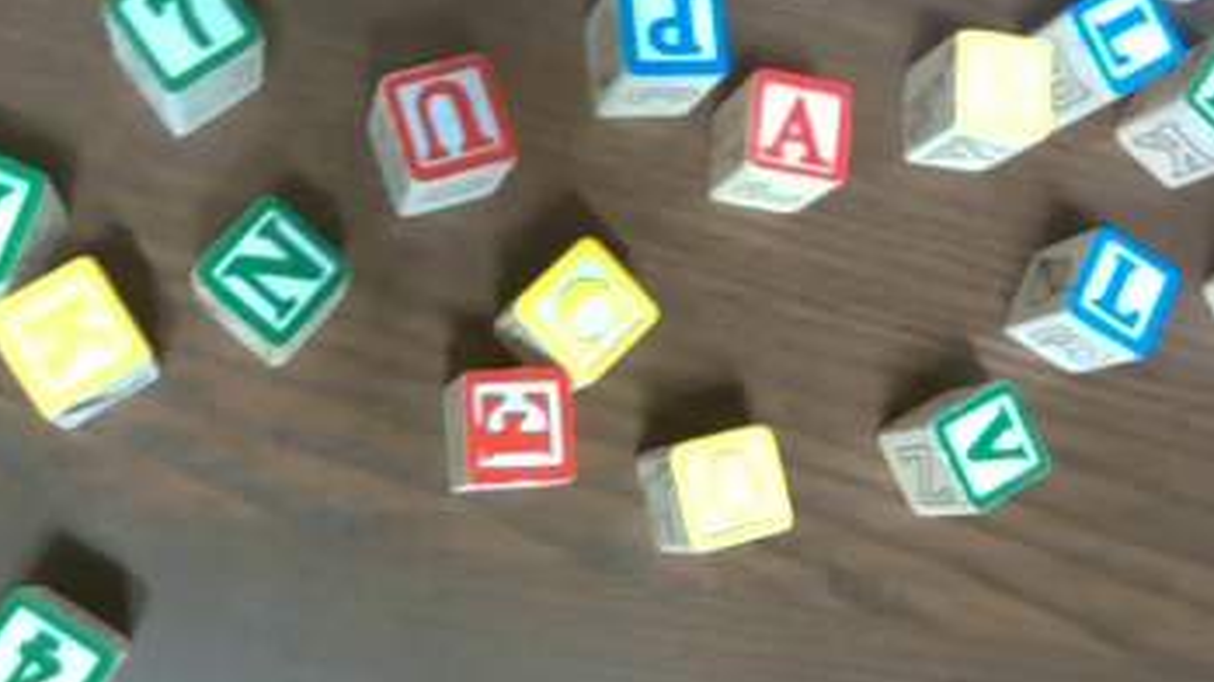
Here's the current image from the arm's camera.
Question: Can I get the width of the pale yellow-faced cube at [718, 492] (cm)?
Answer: approx. 3.7 cm

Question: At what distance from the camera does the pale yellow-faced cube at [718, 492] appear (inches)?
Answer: approx. 12.1 in

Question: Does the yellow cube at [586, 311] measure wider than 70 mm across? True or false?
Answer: false

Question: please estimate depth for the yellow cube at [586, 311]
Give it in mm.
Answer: approx. 301 mm

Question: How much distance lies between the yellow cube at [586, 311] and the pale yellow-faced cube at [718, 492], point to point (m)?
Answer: approx. 0.060 m

